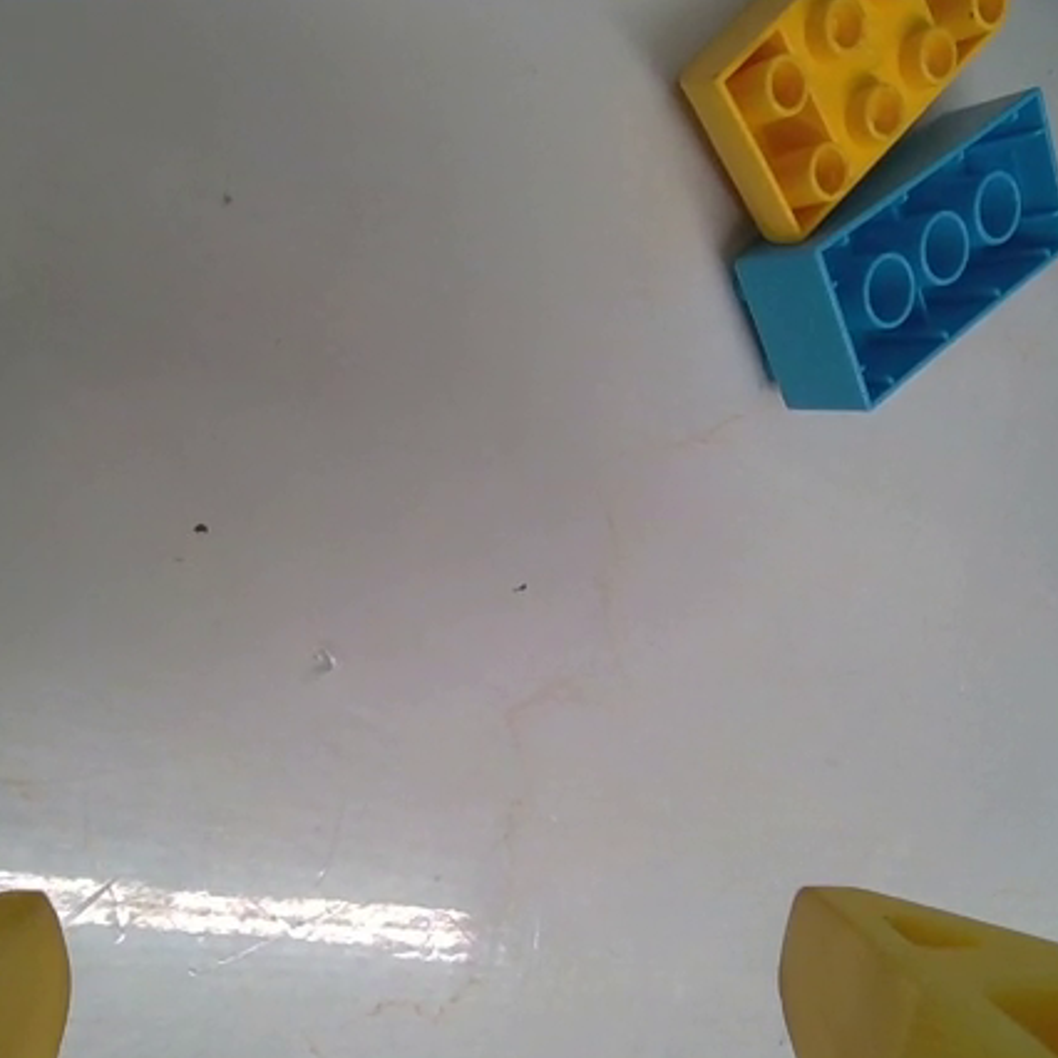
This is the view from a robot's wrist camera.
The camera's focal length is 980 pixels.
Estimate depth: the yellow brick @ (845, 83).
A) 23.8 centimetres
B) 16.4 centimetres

B

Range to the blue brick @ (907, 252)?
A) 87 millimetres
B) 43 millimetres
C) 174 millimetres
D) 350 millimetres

C

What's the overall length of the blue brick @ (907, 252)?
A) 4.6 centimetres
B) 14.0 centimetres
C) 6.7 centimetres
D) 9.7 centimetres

C

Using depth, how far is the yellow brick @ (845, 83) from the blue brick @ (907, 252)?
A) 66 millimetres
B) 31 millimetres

B

